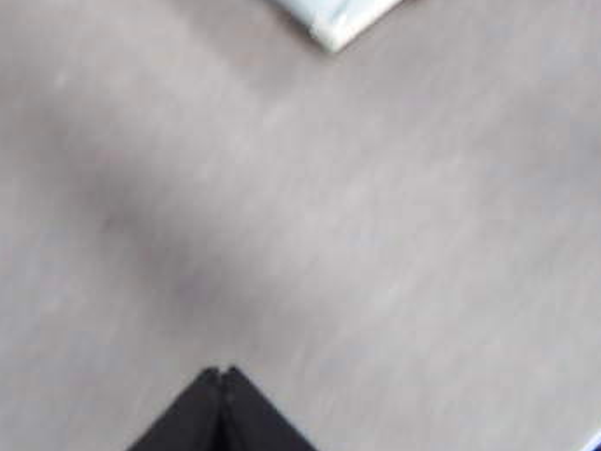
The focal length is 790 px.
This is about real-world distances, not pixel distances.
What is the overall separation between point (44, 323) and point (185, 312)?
0.079 metres

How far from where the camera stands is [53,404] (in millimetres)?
407

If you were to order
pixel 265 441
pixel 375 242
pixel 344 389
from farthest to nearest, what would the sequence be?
pixel 375 242 → pixel 344 389 → pixel 265 441

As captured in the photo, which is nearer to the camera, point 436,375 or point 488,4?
point 436,375

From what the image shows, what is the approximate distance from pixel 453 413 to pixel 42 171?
0.269 meters

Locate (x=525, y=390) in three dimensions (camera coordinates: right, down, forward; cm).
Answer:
(10.9, 8.1, 39.9)

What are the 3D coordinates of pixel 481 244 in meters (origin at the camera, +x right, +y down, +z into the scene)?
(0.095, 0.010, 0.431)

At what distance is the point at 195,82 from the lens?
48.2cm

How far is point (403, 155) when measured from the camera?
454mm

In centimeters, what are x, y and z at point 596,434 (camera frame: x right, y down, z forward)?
(13.9, 9.9, 39.0)

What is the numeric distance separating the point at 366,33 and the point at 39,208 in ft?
0.732

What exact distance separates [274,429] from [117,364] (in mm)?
325

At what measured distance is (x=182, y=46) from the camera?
1.618 ft

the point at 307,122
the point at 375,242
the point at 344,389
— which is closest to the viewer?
the point at 344,389

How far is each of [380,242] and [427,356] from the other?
0.215ft

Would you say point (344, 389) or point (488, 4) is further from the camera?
point (488, 4)

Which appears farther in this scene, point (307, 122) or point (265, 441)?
point (307, 122)

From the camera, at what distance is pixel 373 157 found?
1.492ft

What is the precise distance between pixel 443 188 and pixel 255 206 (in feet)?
0.340

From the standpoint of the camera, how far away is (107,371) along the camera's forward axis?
0.412m

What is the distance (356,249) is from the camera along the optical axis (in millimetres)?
433

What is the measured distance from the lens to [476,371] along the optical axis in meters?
0.404

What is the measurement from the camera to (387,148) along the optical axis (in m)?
0.456
